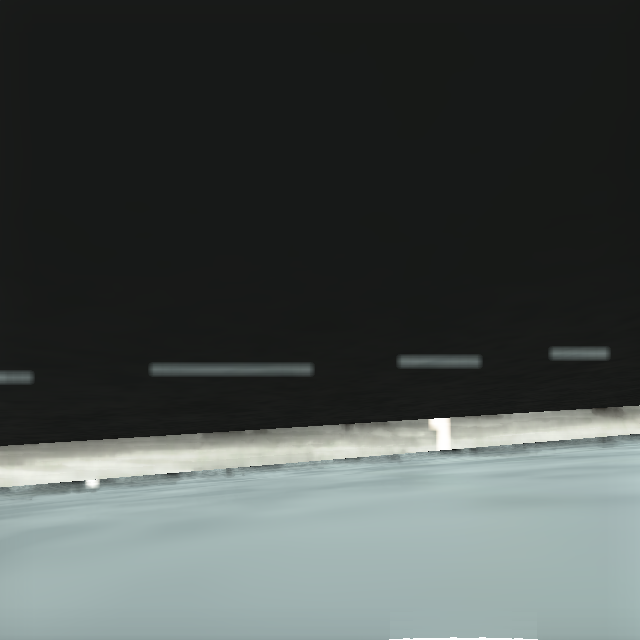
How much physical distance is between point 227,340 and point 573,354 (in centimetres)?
32.9

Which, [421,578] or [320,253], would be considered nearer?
[421,578]

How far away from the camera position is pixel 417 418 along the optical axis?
44.44 inches

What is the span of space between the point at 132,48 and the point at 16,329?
0.20 metres

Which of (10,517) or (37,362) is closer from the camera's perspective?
(10,517)

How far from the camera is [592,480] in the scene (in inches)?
2.66

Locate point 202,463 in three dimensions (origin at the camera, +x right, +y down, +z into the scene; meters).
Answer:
(-0.259, 0.317, 1.009)

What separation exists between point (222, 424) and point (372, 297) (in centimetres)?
69.2

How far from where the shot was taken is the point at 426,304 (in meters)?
0.24

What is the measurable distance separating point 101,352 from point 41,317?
73 mm

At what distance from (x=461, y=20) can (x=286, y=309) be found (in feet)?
0.54

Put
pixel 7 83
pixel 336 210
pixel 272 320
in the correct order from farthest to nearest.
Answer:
pixel 272 320
pixel 336 210
pixel 7 83

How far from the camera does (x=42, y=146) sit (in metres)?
0.11

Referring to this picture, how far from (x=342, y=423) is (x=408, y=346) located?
782 millimetres

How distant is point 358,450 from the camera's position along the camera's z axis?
110.5 cm

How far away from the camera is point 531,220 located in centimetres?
16.0

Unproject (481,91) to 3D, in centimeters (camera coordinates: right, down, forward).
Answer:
(3.5, -5.0, 10.0)

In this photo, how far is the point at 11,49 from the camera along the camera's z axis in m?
0.08

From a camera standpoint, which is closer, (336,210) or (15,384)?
(336,210)

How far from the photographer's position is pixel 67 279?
177 millimetres

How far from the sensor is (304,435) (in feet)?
3.56

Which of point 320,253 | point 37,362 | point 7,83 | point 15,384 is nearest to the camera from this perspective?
point 7,83

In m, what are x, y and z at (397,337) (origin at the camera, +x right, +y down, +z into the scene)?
(0.052, 0.012, 0.310)
